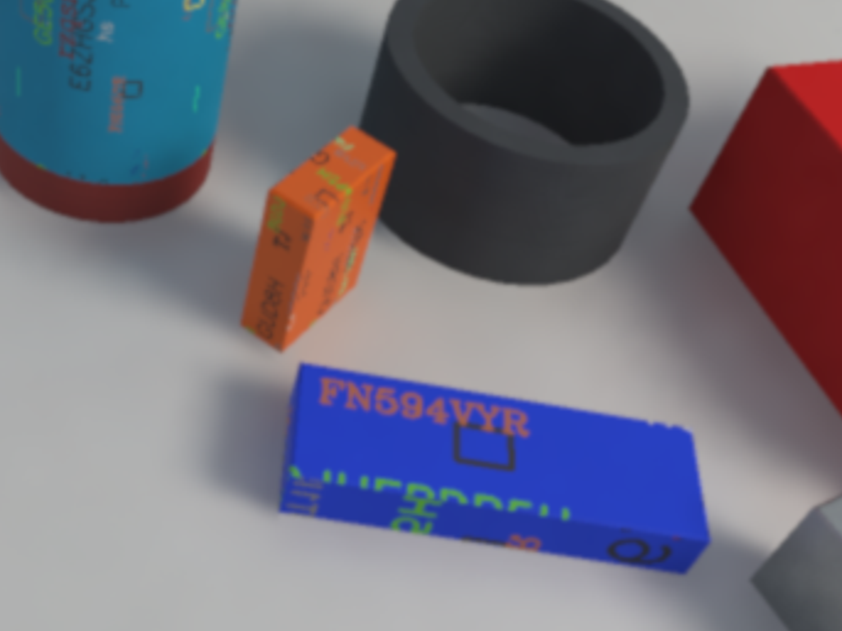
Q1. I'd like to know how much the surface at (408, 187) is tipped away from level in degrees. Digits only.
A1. 90

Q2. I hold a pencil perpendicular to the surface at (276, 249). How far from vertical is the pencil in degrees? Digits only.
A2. 90

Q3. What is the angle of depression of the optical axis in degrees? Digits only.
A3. 45

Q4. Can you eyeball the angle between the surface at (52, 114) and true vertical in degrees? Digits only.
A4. 0

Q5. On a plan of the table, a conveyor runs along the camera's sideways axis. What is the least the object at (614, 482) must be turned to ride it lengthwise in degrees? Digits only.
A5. 0

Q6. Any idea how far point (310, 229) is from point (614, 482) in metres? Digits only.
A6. 0.10

